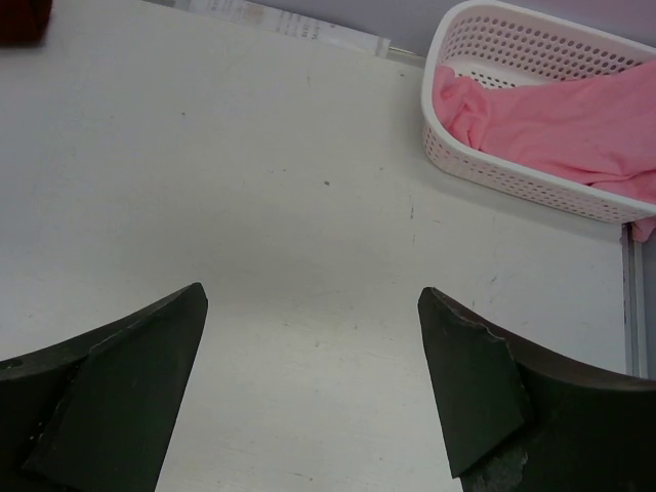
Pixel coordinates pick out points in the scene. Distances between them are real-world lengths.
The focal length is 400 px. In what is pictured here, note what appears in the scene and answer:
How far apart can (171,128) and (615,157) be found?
575 millimetres

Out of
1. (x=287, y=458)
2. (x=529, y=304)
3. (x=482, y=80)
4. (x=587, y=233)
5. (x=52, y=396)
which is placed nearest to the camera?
(x=52, y=396)

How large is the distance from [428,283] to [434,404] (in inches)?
5.27

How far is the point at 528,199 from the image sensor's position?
519 millimetres

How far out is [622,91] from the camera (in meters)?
0.52

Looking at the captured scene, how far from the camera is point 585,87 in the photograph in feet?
1.77

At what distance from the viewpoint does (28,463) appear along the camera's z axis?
66 millimetres

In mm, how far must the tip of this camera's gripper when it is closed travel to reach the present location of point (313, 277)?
314

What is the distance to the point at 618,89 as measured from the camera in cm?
52.6

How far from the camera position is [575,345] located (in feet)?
1.52

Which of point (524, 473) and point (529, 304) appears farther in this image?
point (529, 304)

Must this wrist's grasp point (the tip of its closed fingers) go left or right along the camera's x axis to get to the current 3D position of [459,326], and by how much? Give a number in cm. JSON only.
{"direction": "right", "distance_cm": 4.2}

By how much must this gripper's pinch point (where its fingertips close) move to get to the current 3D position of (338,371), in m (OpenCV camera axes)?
(0.018, 0.112, 0.283)

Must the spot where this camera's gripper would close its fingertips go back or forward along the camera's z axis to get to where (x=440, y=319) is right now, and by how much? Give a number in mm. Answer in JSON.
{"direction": "back", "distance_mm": 22}

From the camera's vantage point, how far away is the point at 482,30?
0.55 meters

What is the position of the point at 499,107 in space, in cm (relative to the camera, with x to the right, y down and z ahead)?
(23.3, -19.7, 54.2)

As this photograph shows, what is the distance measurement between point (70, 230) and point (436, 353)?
46.9 cm

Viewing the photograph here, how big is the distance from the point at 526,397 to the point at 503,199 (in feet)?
1.61

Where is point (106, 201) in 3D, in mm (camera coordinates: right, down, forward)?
(-263, -60, 472)

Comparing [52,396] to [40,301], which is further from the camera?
[40,301]

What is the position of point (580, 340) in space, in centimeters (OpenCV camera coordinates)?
(29.6, 10.4, 46.6)

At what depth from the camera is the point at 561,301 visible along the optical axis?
1.571ft

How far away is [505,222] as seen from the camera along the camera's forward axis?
0.51m

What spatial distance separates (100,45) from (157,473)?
0.61 m

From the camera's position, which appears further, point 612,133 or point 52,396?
point 612,133

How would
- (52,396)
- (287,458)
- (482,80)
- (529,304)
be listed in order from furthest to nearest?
1. (482,80)
2. (529,304)
3. (287,458)
4. (52,396)

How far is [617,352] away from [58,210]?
674 mm
